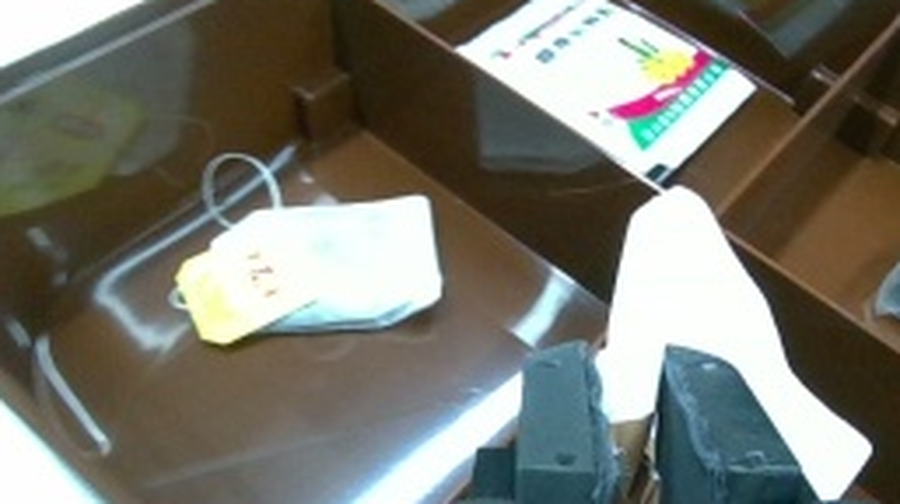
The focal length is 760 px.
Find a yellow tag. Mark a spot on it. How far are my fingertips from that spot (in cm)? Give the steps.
Where the fingertips would meet: at (621, 418), depth ≈ 11.4 cm
Yellow tag: at (250, 281), depth ≈ 19.5 cm
Ahead = object depth - fingertip depth = 19.5 - 11.4 = 8.1 cm
Right of the fingertips ≈ -8.8 cm
Down from the fingertips ≈ -3.0 cm
Total distance = sqrt(ahead^2 + right^2 + down^2) = sqrt(8.1^2 + (-8.8)^2 + (-3.0)^2) = 12.3 cm
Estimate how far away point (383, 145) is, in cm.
23.3
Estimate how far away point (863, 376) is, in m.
0.176
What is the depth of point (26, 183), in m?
0.166
